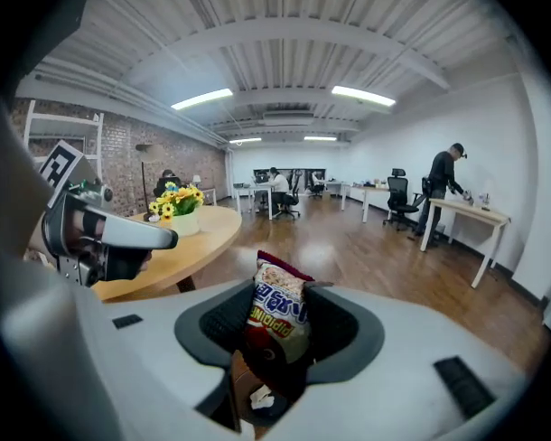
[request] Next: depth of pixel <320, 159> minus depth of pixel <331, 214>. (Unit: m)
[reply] 2.05 meters
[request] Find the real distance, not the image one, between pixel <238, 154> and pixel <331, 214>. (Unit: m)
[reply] 4.53 meters
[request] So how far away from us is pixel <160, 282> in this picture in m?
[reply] 0.22 meters
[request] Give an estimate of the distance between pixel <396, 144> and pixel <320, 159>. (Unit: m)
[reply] 3.17 meters
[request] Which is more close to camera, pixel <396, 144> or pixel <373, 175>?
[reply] pixel <396, 144>
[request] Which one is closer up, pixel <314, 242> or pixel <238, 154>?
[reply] pixel <314, 242>
